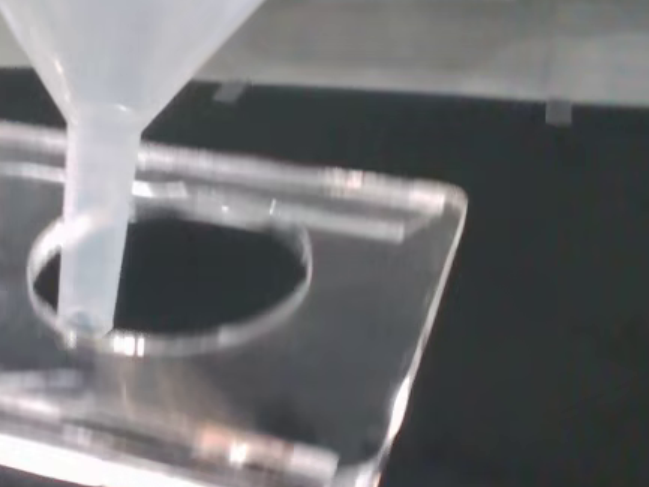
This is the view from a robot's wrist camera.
sensor-to-point 565,72 distance:
102.2 cm
point 285,47 vs point 628,415 depth delta:
69.1 cm
more distant of point 215,135 / point 456,291:
point 215,135
point 580,75 camera distance:
102.2 cm
point 285,47 / point 580,75 distance:
33.4 cm
camera-to-point 588,48 distance:
100.1 cm
